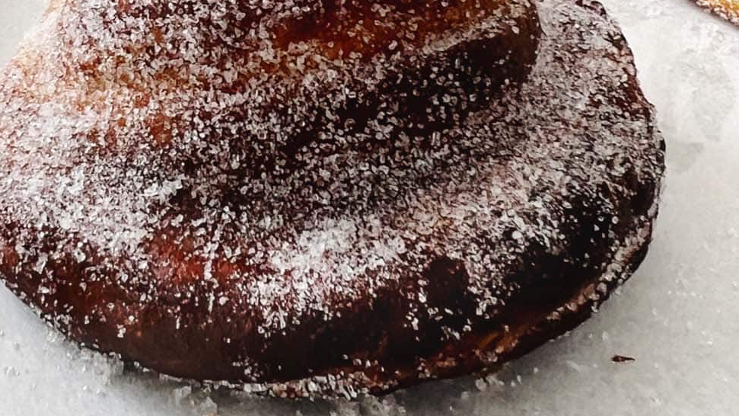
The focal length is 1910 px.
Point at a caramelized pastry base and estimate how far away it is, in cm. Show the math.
Location: (342, 232)
Opposite edges: (1, 274), (657, 189)
Apparent size = sqrt((657 - 1)^2 + (274 - 189)^2) = 661 px
Real size ≈ 10.6 cm
Distance from the camera = focal length * real size / apparent size = 1910 * 10.6 / 661 = 30.6 cm
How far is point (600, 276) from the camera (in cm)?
31.0
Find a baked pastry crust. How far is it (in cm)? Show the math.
Location: (309, 110)
Opposite edges: (0, 72), (660, 152)
Apparent size = sqrt((660 - 0)^2 + (152 - 72)^2) = 665 px
Real size ≈ 10.7 cm
Distance from the camera = focal length * real size / apparent size = 1910 * 10.7 / 665 = 30.7 cm
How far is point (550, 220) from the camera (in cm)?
30.6
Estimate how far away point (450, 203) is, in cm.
30.9
